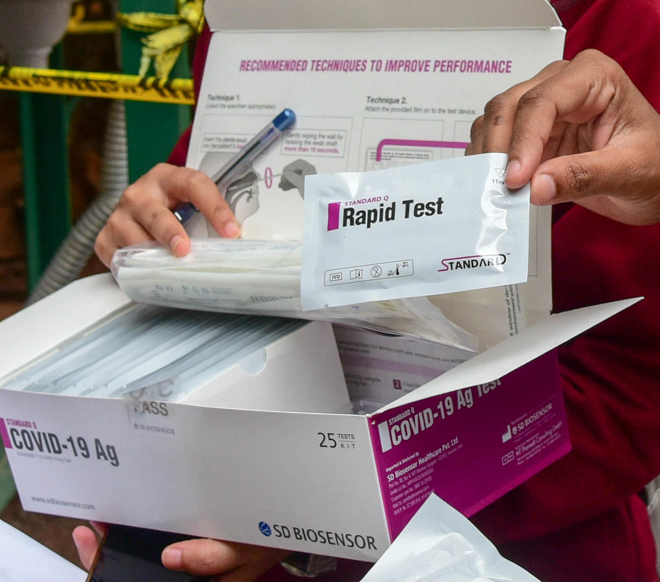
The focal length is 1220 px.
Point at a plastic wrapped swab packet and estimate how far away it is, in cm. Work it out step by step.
Pixel: (264, 288)
Edges: (113, 256), (475, 338)
Size in pixels = sqrt((475 - 113)^2 + (338 - 256)^2) = 371 px
Actual size: about 22.1 cm
Distance from the camera = focal length * actual size / size in pixels = 1220 * 22.1 / 371 = 72.7 cm
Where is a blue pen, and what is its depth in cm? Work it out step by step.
Pixel: (241, 160)
Edges: (178, 219), (293, 112)
Size in pixels = sqrt((293 - 178)^2 + (219 - 112)^2) = 157 px
Actual size: about 10.6 cm
Distance from the camera = focal length * actual size / size in pixels = 1220 * 10.6 / 157 = 82.4 cm
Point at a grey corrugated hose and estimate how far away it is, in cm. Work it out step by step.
Pixel: (92, 215)
Edges: (29, 304), (122, 102)
Size in pixels = sqrt((122 - 29)^2 + (304 - 102)^2) = 222 px
Actual size: about 26.8 cm
Distance from the camera = focal length * actual size / size in pixels = 1220 * 26.8 / 222 = 147.3 cm
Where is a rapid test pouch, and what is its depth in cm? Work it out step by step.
Pixel: (413, 231)
Edges: (302, 249), (528, 215)
Size in pixels = sqrt((528 - 302)^2 + (249 - 215)^2) = 229 px
Actual size: about 11.5 cm
Distance from the camera = focal length * actual size / size in pixels = 1220 * 11.5 / 229 = 61.3 cm
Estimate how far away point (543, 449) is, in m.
0.73
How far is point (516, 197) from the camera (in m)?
0.61
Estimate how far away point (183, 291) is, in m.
0.74
